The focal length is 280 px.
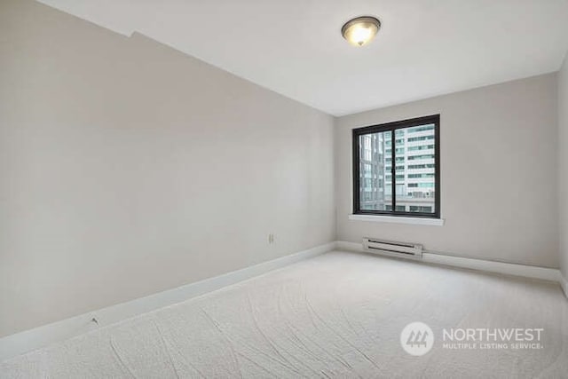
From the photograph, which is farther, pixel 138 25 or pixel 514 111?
pixel 514 111

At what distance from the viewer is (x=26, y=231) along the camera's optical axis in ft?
6.44

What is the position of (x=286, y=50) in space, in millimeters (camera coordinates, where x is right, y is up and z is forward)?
(22, 1360, 2756)

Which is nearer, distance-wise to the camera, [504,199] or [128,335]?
[128,335]

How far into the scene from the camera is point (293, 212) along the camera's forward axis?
4199mm

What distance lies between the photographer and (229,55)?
9.41 ft

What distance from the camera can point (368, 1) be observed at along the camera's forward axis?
204 cm

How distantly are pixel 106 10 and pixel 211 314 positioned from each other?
2.59m

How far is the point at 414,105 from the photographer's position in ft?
14.1

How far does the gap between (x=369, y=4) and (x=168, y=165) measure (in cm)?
219

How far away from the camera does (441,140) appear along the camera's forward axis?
13.3 ft

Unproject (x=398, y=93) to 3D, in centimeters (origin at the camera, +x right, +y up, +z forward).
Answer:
(162, 135, 398)

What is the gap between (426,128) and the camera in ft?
14.2

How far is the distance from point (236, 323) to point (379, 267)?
2.29 meters

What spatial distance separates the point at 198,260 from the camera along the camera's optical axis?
9.78 ft

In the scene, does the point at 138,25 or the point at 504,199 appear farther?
the point at 504,199

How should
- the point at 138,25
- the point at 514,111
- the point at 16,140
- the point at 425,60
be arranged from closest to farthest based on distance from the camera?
the point at 16,140, the point at 138,25, the point at 425,60, the point at 514,111

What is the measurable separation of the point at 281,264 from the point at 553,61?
153 inches

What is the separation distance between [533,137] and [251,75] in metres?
3.49

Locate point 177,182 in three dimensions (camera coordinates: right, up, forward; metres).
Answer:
(-1.06, 0.07, 2.81)

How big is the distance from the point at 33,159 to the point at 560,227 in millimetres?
5110

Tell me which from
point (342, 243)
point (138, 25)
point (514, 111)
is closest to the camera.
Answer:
point (138, 25)

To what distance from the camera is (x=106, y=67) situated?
7.69 feet
